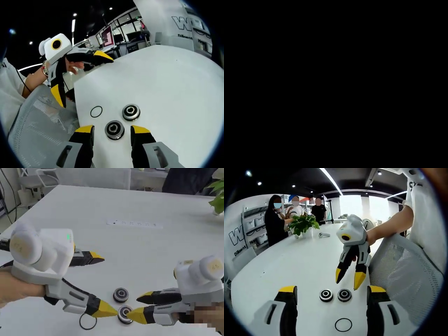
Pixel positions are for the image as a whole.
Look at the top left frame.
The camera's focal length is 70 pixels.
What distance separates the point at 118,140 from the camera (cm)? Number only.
13.2
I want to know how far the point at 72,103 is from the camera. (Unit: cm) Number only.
29.6
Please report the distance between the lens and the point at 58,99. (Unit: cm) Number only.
11.3
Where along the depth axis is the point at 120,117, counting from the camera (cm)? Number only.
17.8
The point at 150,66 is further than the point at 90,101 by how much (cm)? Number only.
6.1
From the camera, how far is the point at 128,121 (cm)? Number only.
16.2
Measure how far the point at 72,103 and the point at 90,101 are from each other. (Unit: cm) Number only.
10.4
